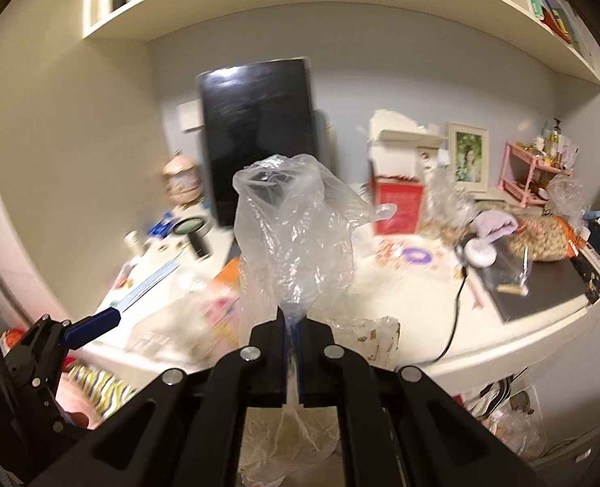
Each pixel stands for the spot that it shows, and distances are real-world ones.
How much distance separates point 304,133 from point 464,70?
0.64m

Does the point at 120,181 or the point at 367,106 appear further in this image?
the point at 367,106

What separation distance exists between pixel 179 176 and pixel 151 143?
144mm

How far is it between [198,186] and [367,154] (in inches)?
21.27

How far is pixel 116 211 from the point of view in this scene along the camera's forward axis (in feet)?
1.57

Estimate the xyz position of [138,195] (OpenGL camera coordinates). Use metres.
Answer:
(-0.440, 0.132, -0.562)

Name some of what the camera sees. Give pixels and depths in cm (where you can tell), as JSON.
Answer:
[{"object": "red box", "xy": [398, 212]}, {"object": "clear plastic trash bag", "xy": [291, 237]}, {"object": "magnifier", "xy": [190, 226], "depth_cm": 58.7}, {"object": "white desk", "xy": [493, 349]}, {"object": "dark upright screen", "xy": [259, 140], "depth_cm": 42.3}, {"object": "pink rack", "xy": [529, 171]}]

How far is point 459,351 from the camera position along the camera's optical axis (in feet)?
0.94

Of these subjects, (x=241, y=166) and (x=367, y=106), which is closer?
(x=241, y=166)

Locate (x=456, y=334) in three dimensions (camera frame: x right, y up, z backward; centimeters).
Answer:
(24.4, -13.9, -30.9)

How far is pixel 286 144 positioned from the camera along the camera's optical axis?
42.8 cm

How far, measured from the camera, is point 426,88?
0.57 meters

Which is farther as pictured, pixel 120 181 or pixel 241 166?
pixel 120 181

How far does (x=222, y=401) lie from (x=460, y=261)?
20.21 inches

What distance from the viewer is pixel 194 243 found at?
1.710 feet

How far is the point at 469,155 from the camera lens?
0.65 meters

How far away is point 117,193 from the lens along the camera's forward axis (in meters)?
0.48

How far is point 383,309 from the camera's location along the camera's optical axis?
0.37 metres
